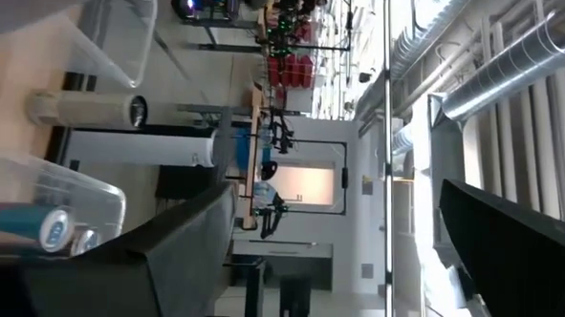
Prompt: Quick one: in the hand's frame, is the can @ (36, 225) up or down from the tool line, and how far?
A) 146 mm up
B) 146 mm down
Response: B) 146 mm down

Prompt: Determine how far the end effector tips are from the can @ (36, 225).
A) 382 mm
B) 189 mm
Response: A) 382 mm

